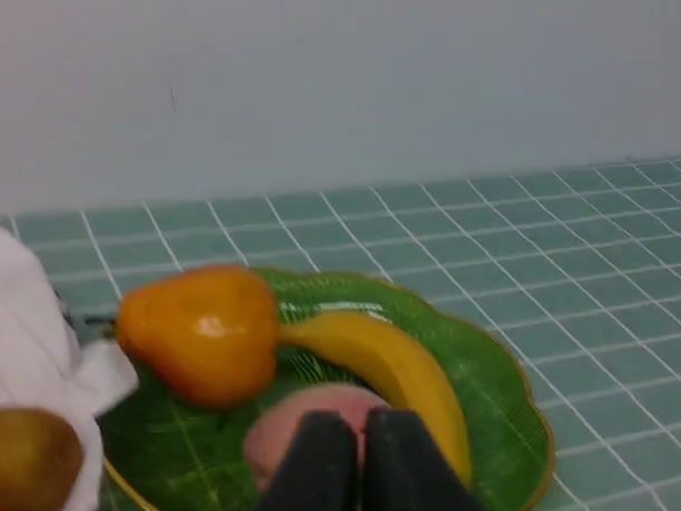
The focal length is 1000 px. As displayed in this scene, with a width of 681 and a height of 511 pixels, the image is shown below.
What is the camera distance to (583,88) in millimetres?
874

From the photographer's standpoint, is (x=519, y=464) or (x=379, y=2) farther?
(x=379, y=2)

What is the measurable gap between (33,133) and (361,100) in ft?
0.81

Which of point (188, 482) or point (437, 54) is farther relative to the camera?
point (437, 54)

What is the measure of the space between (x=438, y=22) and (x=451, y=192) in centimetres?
14.8

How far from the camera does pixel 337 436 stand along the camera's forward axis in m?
0.11

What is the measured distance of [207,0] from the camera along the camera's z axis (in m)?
0.68

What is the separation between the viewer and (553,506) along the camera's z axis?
0.55 meters

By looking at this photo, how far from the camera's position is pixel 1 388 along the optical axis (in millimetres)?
492

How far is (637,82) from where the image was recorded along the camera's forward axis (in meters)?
0.90

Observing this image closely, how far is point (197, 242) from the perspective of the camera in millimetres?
705

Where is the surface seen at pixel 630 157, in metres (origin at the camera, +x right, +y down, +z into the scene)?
(0.277, -0.094, 0.958)

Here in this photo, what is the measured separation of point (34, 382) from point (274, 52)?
0.33 metres

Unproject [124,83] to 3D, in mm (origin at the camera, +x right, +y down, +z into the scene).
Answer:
(-148, -118, 685)

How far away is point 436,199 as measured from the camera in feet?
2.71

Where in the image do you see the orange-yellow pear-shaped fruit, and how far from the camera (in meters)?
(201,334), 0.510 meters

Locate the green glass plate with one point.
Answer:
(506, 383)

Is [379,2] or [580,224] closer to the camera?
[379,2]

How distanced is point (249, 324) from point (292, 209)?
259mm
